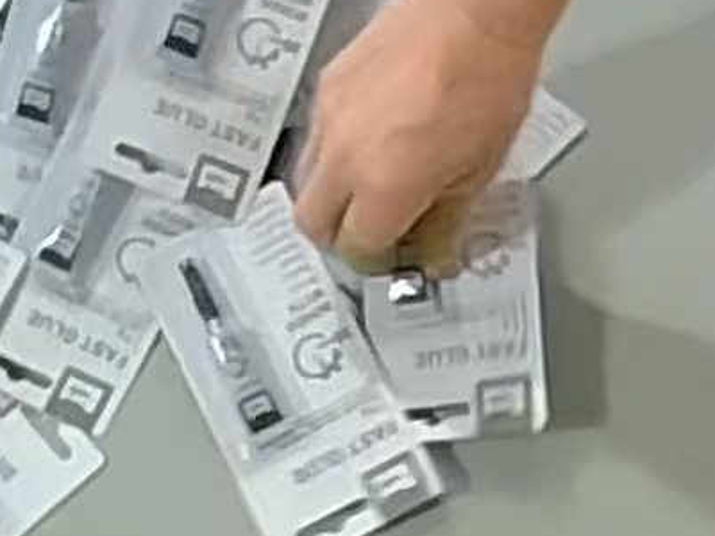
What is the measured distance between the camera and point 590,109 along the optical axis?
2.112 ft

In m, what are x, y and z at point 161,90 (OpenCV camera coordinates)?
(-0.087, -0.078, 0.610)

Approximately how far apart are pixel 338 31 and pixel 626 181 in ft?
0.495

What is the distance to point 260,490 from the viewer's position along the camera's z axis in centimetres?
58.1

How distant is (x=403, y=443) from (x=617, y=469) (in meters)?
0.092

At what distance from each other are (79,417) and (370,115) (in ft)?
0.636

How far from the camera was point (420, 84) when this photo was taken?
1.702ft

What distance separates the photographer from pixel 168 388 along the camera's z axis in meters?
0.603

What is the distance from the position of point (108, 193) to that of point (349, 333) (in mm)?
125

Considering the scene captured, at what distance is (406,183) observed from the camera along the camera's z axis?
529 mm

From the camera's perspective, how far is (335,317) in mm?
600

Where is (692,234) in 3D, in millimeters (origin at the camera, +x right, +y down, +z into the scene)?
(151, -15, 618)

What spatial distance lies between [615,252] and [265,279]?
15.7cm

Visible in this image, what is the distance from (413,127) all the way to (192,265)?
0.138m

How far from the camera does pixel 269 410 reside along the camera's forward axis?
587 millimetres

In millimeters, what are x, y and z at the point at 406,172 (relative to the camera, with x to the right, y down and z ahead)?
(19, -36, 528)

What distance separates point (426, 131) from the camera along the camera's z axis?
1.717ft

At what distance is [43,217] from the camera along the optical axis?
2.014ft
